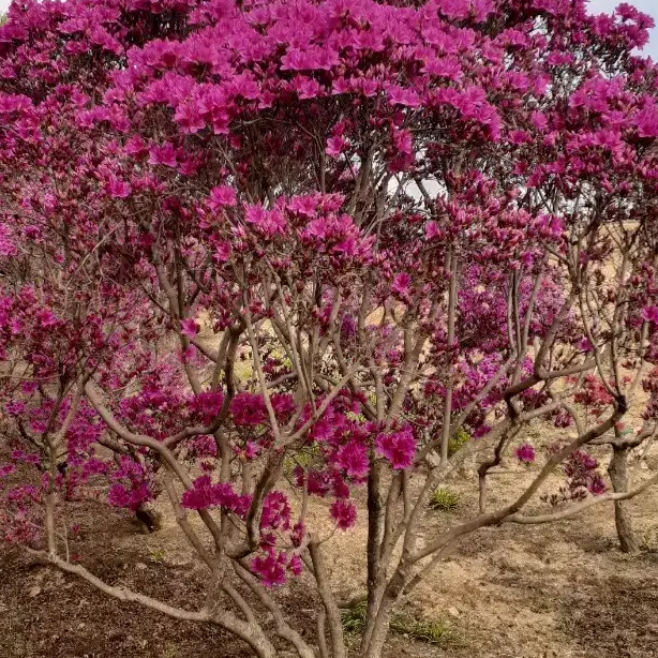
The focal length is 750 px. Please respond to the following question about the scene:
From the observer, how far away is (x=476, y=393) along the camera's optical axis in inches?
295

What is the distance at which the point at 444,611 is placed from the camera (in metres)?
8.25

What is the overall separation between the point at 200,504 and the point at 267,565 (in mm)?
675

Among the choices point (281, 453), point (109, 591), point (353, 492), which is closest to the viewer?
point (281, 453)

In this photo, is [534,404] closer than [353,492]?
Yes

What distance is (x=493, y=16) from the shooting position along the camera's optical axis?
6.43 m

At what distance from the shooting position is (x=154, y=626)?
763cm

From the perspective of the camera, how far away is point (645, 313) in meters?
5.18

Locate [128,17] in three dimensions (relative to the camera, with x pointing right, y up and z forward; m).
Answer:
(-1.72, 2.67, 6.29)

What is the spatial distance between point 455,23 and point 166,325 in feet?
11.1

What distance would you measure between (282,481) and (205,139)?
807 centimetres

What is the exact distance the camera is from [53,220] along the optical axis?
5.52 m

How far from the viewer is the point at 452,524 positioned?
10857mm

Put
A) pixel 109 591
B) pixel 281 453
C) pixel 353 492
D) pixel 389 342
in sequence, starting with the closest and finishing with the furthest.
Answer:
pixel 281 453
pixel 109 591
pixel 389 342
pixel 353 492

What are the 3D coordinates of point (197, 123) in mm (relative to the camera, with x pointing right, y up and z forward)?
(-771, 1204, 4332)

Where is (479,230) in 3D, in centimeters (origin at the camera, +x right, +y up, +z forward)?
(101, 66, 510)

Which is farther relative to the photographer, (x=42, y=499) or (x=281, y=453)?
(x=42, y=499)

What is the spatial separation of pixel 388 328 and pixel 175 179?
13.7 feet

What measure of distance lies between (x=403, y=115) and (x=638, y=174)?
1.65m

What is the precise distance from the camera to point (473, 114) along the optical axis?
4.70m

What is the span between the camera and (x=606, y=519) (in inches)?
440

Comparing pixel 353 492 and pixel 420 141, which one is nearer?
pixel 420 141

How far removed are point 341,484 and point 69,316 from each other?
2430 millimetres
